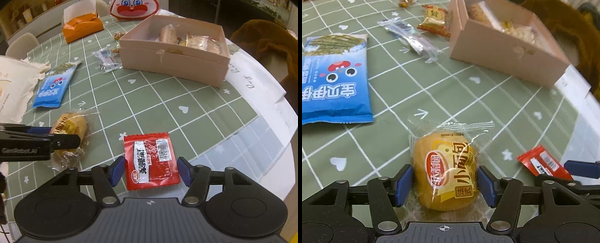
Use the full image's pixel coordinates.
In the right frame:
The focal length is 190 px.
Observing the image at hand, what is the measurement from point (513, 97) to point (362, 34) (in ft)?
0.781

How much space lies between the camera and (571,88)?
0.381 meters

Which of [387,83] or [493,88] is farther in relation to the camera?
[493,88]

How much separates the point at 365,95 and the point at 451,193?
0.426ft

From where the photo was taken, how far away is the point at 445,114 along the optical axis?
0.218m

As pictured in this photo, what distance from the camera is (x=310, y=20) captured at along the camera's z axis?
0.231 m

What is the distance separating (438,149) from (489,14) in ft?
0.983

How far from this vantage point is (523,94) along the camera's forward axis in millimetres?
288

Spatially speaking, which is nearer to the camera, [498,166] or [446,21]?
[498,166]

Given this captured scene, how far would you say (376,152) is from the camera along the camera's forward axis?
6.62 inches

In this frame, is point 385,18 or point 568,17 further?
point 568,17

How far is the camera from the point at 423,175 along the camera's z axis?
0.135 meters

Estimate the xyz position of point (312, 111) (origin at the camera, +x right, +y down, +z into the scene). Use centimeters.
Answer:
(-13.5, -1.0, 15.1)

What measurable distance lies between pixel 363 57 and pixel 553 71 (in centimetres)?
29.8

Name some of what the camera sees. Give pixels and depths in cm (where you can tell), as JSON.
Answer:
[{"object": "candy", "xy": [406, 1], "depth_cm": 32.0}, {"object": "blue snack bag", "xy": [332, 82], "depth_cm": 17.3}, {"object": "small orange packet", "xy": [435, 19], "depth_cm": 28.8}, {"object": "wrapped yellow bun", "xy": [446, 172], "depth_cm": 13.3}, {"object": "clear wrapper", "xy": [412, 39]}]

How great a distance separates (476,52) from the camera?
0.880 ft

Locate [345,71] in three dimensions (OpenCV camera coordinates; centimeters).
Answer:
(-11.7, -5.6, 18.6)

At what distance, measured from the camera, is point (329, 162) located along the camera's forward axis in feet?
0.479
